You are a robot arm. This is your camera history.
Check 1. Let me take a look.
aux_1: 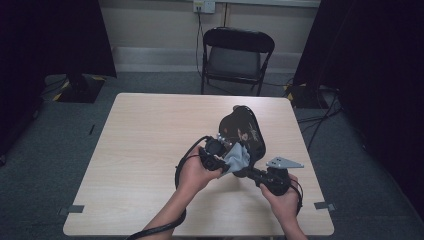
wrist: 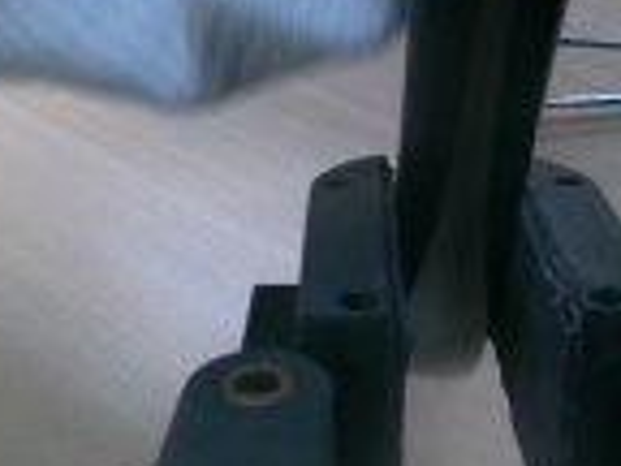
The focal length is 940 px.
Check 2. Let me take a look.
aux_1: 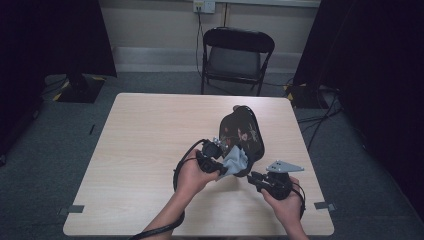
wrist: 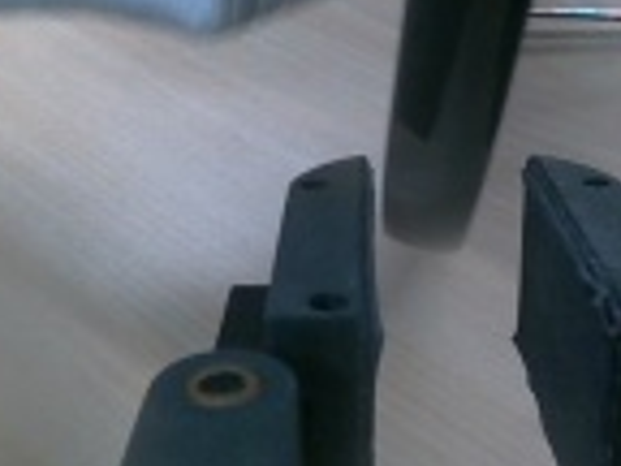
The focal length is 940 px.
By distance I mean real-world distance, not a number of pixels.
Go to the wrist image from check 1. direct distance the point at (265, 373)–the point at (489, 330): 0.04 metres
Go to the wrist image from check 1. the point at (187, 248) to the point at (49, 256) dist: 0.03 metres
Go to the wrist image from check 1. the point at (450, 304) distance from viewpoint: 0.10 metres
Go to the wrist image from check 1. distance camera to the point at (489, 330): 0.10 metres
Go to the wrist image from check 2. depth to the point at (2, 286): 0.20 metres
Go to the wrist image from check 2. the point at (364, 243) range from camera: 0.09 metres
